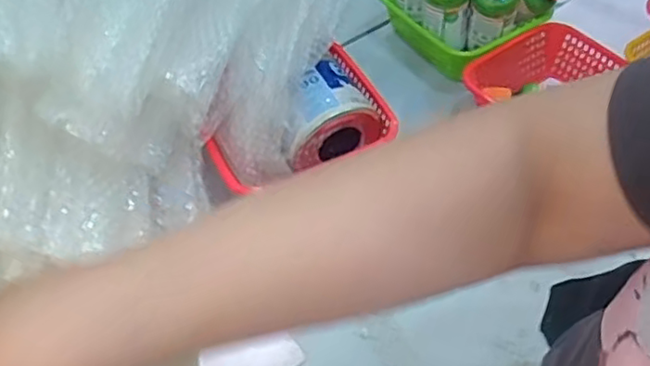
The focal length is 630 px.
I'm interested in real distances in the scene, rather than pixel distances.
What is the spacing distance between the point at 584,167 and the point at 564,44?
0.741 m

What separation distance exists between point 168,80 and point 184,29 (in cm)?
6.7

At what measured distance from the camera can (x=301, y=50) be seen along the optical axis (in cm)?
73.6

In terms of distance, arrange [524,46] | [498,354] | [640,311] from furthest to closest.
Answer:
[524,46], [498,354], [640,311]

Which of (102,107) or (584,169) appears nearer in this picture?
(584,169)

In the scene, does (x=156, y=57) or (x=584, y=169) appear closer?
(x=584, y=169)

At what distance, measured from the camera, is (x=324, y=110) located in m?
0.760

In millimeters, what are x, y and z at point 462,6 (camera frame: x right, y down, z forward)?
(198, -254, 871)

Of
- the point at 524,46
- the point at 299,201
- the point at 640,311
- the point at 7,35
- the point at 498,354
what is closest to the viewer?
the point at 640,311

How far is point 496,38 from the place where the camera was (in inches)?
35.39

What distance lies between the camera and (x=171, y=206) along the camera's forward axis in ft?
2.383

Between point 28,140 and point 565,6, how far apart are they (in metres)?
0.892

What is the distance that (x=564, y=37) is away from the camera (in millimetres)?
920

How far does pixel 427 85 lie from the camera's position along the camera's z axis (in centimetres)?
95.2

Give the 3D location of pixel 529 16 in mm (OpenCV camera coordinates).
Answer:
(313, -254, 906)

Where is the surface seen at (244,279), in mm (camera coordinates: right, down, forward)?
(-33, 40, 285)

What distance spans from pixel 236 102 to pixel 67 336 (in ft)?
1.639

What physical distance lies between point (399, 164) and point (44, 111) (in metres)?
0.452

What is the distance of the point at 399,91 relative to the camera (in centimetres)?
97.0

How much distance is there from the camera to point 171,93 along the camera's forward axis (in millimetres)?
655

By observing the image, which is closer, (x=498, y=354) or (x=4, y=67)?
(x=4, y=67)

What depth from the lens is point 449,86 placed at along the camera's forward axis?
0.934 m

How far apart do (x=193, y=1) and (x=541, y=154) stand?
0.525m
